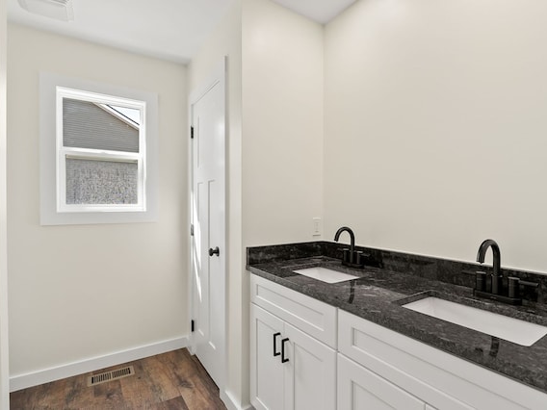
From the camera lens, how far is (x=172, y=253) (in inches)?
111

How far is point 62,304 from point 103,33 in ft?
6.81

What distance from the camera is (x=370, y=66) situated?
185cm

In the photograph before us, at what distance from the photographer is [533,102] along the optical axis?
1180 millimetres

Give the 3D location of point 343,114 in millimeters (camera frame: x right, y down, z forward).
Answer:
(467, -606, 2032)

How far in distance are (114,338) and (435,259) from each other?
252 centimetres

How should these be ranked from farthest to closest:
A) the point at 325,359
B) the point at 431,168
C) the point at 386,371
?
the point at 431,168
the point at 325,359
the point at 386,371

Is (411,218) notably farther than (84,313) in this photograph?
No

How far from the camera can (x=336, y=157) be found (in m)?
2.09

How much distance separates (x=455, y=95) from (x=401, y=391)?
1294mm

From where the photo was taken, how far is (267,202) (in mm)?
1947

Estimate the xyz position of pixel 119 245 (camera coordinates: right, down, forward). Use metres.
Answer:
(-1.28, 0.34, 2.59)

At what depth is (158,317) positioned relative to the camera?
276 cm

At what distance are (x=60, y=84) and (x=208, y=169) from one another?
4.18 ft

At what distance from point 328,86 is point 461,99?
3.11 ft

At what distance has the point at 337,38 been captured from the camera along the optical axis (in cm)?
207

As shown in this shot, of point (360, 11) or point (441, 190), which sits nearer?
point (441, 190)

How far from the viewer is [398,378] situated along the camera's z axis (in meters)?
0.99

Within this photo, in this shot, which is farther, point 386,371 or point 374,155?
point 374,155

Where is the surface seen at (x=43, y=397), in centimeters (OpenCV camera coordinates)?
(-158, 133, 216)

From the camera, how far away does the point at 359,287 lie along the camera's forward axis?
140cm

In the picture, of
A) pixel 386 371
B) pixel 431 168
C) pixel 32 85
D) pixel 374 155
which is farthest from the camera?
pixel 32 85

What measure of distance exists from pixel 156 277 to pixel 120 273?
29 centimetres
